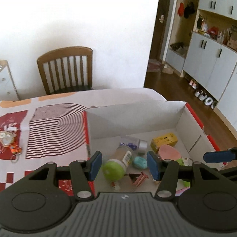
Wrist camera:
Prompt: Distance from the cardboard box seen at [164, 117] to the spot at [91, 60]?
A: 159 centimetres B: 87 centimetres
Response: B

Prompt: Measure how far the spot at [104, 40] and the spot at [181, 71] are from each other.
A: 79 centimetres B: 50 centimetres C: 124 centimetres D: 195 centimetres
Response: D

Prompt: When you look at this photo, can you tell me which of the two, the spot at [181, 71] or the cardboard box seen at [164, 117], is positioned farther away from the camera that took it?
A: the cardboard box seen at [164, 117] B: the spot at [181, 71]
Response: B

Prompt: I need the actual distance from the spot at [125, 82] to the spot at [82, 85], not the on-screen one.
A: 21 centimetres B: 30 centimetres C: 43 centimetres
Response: C

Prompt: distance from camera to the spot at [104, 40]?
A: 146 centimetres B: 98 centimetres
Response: B

